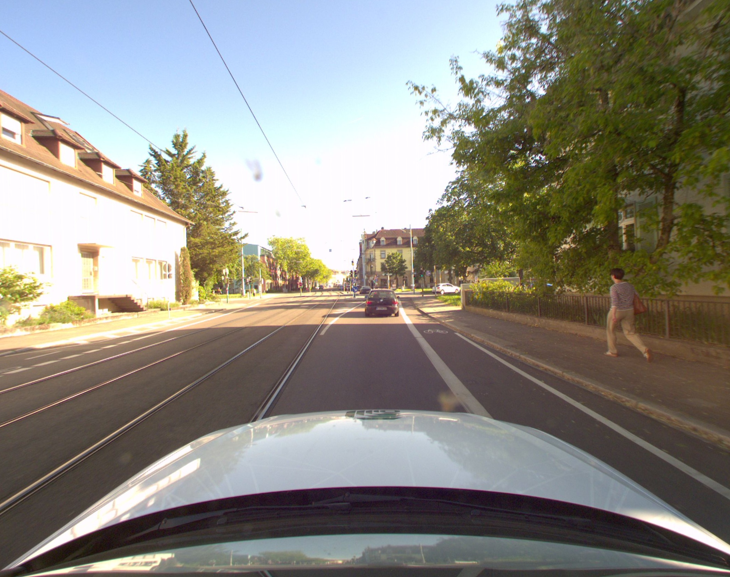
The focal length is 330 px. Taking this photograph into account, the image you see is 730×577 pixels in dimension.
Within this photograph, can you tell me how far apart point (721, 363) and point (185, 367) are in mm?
9513

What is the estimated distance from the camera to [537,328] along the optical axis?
1014 cm

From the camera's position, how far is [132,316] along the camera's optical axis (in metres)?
19.5

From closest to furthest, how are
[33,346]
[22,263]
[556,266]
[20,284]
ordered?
[556,266], [33,346], [20,284], [22,263]

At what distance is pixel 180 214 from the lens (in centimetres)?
3098

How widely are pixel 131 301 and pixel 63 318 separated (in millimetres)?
5937

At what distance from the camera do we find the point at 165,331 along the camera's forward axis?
44.2 ft

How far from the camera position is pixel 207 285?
3601cm

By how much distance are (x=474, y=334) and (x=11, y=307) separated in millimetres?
17531

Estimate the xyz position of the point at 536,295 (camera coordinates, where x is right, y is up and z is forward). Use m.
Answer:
(5.78, -0.22, 11.17)

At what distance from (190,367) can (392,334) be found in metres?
5.73

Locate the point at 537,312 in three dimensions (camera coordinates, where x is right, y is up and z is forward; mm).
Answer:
(5721, -789, 11023)

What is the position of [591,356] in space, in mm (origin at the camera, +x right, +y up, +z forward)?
(4370, -1295, 6411)

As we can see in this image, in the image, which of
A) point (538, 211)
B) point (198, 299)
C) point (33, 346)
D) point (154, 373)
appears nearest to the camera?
point (154, 373)

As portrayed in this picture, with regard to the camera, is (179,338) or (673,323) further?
(179,338)

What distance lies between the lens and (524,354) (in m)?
7.00

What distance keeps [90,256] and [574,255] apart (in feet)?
78.4

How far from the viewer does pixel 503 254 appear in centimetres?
2470

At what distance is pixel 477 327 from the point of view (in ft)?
36.6

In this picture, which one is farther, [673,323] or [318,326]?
[318,326]

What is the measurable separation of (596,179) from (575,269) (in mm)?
3865

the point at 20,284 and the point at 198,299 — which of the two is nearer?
the point at 20,284

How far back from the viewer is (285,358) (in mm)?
7279
